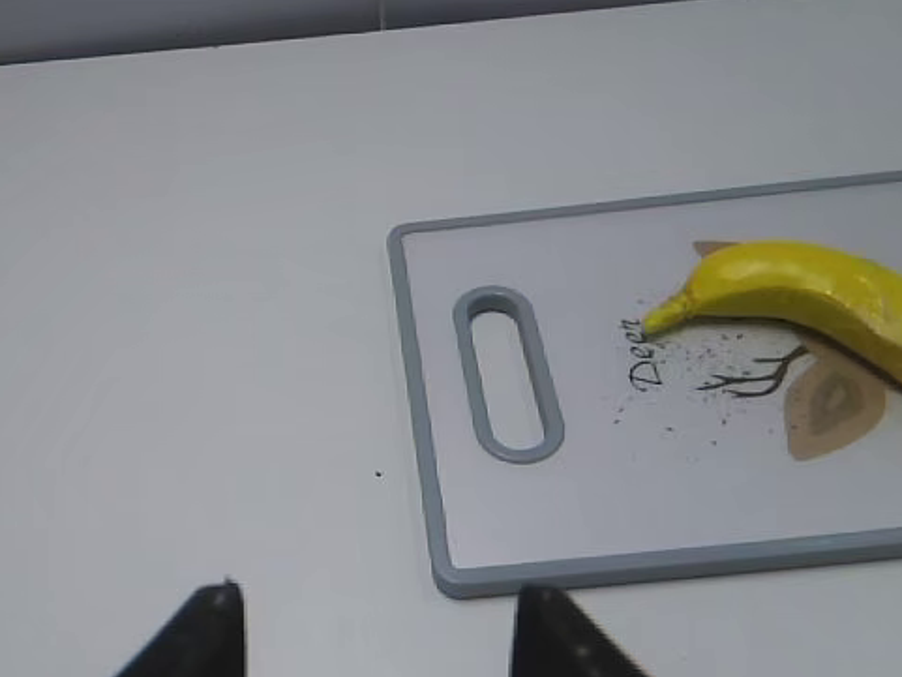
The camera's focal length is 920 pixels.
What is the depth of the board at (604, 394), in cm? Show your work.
Real size ≈ 19.9 cm
Endpoints: (411, 415), (870, 367)
Size in pixels = √((870 − 411)² + (415 − 367)²) = 462 px
Distance from the camera = focal length × real size / size in pixels = 920 × 19.9 / 462 = 39.6 cm
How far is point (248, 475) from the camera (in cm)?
39.6
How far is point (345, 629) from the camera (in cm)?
34.9
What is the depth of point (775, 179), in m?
0.492
